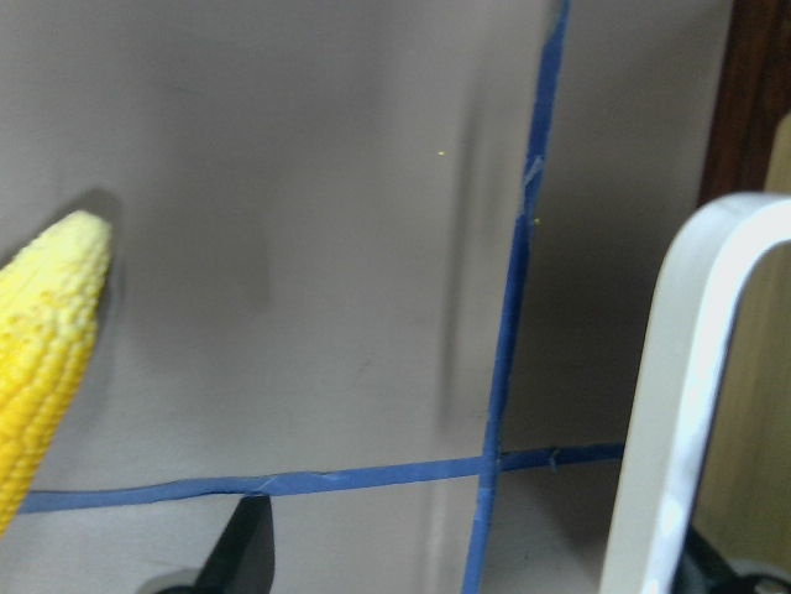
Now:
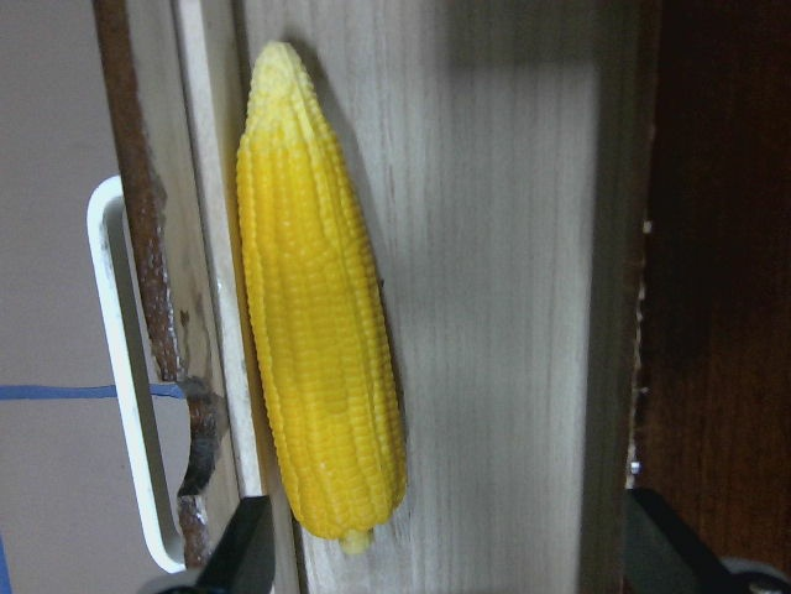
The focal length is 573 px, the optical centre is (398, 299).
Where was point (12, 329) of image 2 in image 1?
out of view
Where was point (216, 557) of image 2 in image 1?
on the gripper
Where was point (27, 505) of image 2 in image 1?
out of view
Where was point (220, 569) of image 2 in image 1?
on the gripper
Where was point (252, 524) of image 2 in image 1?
on the gripper
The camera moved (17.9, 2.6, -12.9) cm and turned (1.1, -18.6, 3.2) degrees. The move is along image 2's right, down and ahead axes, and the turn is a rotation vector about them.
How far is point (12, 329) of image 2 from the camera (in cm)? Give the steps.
Match in image 1: out of view, so can't triangulate
Depth ≈ 37.1 cm
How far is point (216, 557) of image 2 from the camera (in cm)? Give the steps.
Match in image 1: it moves with the camera, so can't triangulate
Depth ≈ 11.6 cm
